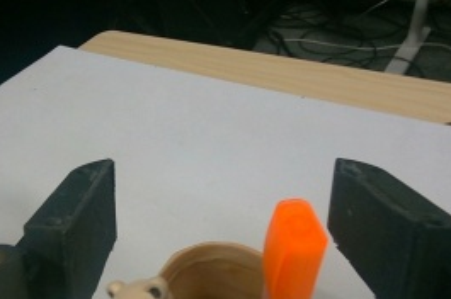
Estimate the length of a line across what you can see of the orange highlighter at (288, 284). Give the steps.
True size: about 1.8 cm
Edge pixels: (264, 278), (312, 290)
Apparent size = sqrt((312 - 264)^2 + (290 - 278)^2) = 49 px
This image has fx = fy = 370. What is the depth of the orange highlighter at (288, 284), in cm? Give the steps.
Depth = focal length * true size / apparent size = 370 * 1.8 / 49 = 13.6 cm
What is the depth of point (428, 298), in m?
0.073
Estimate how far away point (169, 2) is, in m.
1.470
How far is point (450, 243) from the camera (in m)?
0.070
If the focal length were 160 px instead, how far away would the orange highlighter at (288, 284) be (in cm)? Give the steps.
Depth = focal length * true size / apparent size = 160 * 1.8 / 49 = 5.9 cm
